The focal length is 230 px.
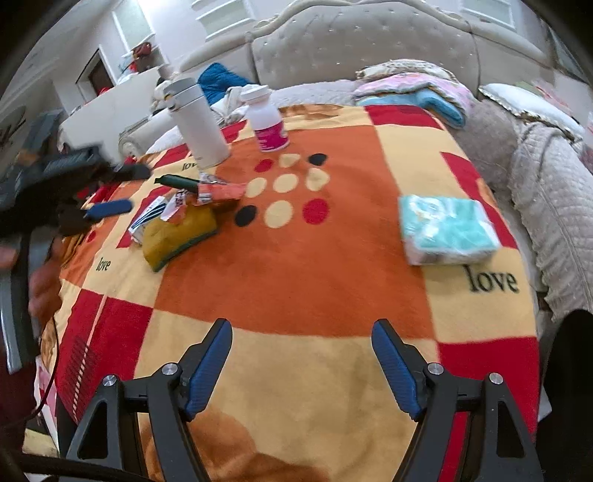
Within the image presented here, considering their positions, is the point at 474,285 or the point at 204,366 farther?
the point at 474,285

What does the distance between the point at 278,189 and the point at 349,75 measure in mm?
1341

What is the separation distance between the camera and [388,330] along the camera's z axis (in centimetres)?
10.1

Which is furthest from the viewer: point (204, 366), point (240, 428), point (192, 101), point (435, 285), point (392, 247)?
point (192, 101)

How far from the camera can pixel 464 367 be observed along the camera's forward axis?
0.106 meters

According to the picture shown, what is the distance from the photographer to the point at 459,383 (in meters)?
0.063

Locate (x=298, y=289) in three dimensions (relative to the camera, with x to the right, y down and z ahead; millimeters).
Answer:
(0, 20, 175)

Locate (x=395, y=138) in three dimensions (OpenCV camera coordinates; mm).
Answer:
(141, -182, 276)

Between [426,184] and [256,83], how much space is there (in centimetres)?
166.7

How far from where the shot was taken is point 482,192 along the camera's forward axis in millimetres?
188

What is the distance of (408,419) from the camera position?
0.097 meters

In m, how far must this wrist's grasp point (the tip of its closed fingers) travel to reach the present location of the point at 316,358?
0.029

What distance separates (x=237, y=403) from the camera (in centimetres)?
13.3

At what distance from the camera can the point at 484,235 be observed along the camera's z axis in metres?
0.129

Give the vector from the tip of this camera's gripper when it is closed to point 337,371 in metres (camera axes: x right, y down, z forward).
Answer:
(0.023, 0.030, 0.000)

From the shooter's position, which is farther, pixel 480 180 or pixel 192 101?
pixel 192 101

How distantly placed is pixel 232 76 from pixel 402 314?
1.817m

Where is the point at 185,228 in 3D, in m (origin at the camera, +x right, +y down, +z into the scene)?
(-0.122, -0.038, 0.224)

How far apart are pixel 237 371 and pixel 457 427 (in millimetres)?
153

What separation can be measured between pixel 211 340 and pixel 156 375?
0.104 feet

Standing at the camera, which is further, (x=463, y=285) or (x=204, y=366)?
(x=463, y=285)

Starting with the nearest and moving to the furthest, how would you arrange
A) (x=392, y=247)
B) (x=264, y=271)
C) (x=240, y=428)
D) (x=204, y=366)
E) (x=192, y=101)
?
(x=204, y=366) < (x=240, y=428) < (x=392, y=247) < (x=264, y=271) < (x=192, y=101)

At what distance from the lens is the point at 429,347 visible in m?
0.120

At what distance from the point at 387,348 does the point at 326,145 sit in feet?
0.972

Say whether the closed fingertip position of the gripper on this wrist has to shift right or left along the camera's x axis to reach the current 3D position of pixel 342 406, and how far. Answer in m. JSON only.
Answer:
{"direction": "right", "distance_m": 0.025}

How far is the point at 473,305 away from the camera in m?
0.128

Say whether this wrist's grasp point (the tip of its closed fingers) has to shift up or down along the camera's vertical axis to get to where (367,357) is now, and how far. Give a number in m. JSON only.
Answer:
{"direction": "down", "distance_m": 0.022}
